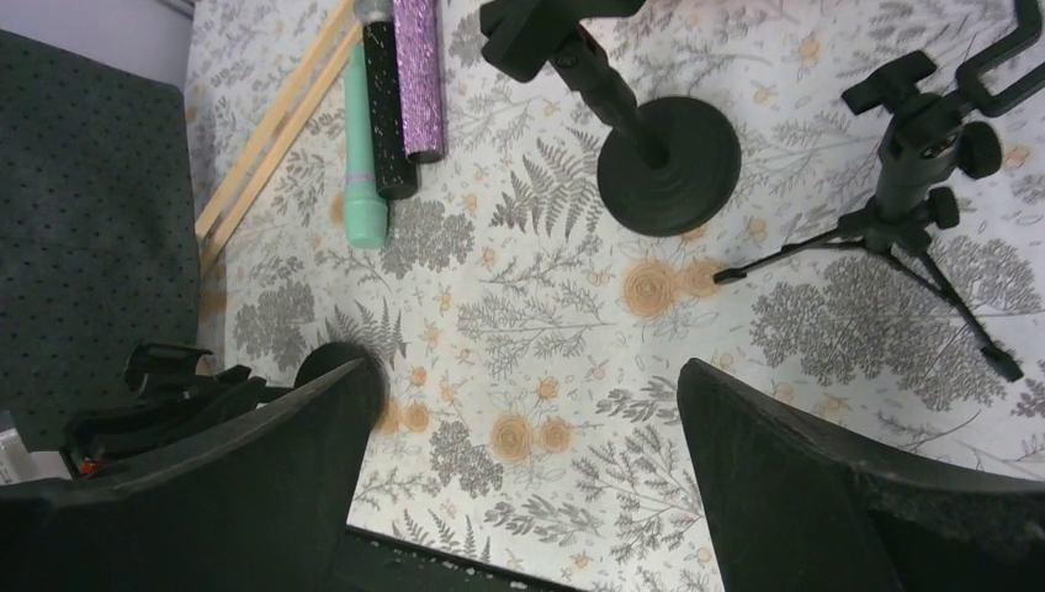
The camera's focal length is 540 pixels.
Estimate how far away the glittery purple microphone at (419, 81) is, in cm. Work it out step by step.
Physical span ≈ 3.9 cm
Edge pixels: (400, 82), (440, 80)
Apparent span = √((440 - 400)² + (82 - 80)²) = 40 px
Depth = focal length · physical span / apparent span = 540 · 3.9 / 40 = 52.6 cm
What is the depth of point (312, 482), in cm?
10.6
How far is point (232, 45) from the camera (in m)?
0.756
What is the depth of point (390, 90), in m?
0.537
